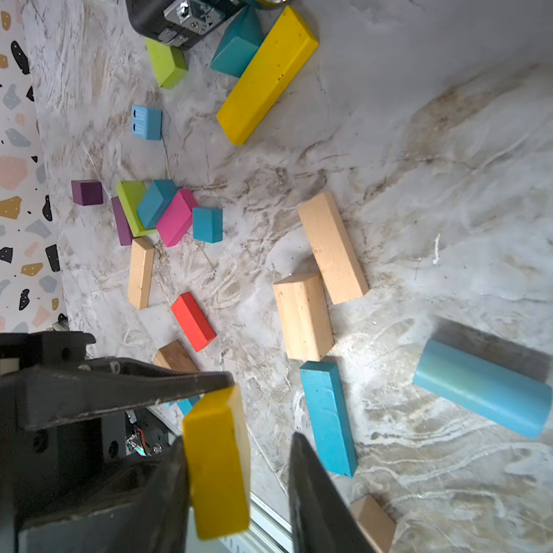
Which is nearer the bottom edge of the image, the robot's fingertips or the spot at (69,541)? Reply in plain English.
The spot at (69,541) is closer to the bottom edge than the robot's fingertips.

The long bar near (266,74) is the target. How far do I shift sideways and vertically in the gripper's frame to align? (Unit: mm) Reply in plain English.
To line the gripper up with the long bar near (266,74) in its own frame, it should move 17 mm to the right and 109 mm up.

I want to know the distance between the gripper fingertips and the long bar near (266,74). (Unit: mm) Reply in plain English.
The long bar near (266,74) is located 230 mm from the end effector's fingertips.

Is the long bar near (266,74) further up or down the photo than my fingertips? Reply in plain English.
In the photo, the long bar near (266,74) appears further up.

